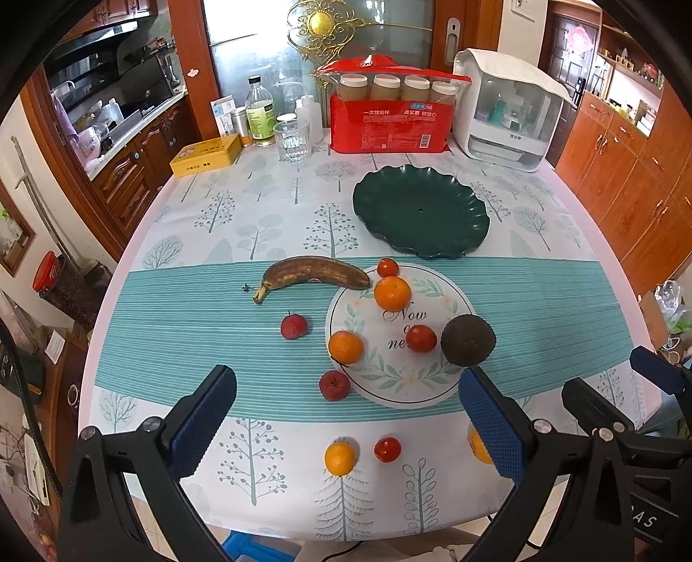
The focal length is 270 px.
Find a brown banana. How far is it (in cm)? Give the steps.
Pixel: (286, 272)
Endpoints: (261, 282), (360, 268)
Size in pixels = sqrt((360 - 261)^2 + (282 - 268)^2) = 100 px
Real size: about 13.3 cm
Distance from the camera = focal length * real size / size in pixels = 270 * 13.3 / 100 = 35.9 cm
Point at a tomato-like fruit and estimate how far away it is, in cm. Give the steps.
Pixel: (421, 340)
Endpoints: (405, 338), (437, 338)
Size in pixels = 437 - 405 = 32 px
Real size: about 3.8 cm
Distance from the camera = focal length * real size / size in pixels = 270 * 3.8 / 32 = 32.1 cm
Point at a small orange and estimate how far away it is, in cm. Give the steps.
Pixel: (392, 291)
Endpoints: (373, 293), (411, 293)
Size in pixels = 411 - 373 = 38 px
Real size: about 4.7 cm
Distance from the camera = focal length * real size / size in pixels = 270 * 4.7 / 38 = 33.4 cm
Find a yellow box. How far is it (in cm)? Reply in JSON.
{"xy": [217, 153], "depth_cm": 53.0}
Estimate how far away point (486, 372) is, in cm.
29.3
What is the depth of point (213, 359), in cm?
30.9
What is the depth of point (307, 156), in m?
0.559
